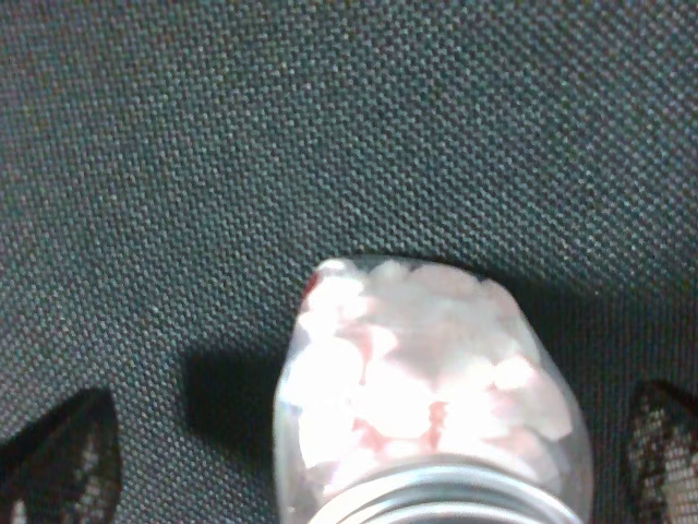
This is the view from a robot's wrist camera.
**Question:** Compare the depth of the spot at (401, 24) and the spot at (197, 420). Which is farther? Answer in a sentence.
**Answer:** That would be the spot at (197, 420).

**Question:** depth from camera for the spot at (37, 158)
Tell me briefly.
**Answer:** Somewhere near 13.3cm.

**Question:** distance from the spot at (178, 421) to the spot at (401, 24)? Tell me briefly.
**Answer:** Best guess: 9.7cm.

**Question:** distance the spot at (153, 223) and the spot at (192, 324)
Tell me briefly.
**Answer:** 2.3cm or so.

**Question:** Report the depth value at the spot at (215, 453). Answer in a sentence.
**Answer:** The camera is 15.2cm from the spot at (215, 453).

